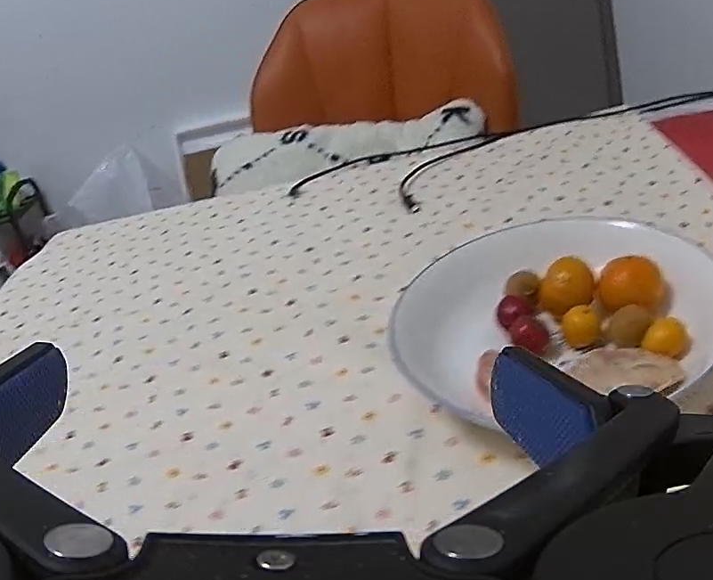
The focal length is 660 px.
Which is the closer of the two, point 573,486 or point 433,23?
point 573,486

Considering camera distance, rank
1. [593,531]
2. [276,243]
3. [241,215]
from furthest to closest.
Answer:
1. [241,215]
2. [276,243]
3. [593,531]

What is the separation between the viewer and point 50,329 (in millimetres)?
555

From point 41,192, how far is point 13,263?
0.270m

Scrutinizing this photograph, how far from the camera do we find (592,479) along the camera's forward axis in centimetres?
7.3

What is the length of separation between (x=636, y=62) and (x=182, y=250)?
1.560 m

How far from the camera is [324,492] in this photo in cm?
34.2

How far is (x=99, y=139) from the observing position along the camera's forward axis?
194.3 cm

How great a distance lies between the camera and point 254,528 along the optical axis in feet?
1.071

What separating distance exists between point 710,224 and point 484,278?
19.5 cm

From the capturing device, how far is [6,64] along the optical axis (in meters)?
1.805

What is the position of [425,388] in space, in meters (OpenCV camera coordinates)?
(0.036, 0.051, 0.340)

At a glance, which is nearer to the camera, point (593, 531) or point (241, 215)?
point (593, 531)

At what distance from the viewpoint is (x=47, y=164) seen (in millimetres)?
1977

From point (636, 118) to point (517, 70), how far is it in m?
1.280

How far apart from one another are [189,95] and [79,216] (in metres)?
0.492

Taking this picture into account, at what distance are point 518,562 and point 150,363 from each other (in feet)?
1.479

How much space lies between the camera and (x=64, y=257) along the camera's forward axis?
0.695 meters

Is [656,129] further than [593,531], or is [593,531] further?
[656,129]

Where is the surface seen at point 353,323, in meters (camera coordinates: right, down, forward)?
(-0.002, 0.024, 0.476)

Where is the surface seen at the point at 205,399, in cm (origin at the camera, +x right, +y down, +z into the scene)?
(-9.9, 7.4, 43.1)

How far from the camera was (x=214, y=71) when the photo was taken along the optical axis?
185.5 centimetres

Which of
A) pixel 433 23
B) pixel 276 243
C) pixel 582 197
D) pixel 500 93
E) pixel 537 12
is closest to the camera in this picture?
pixel 582 197
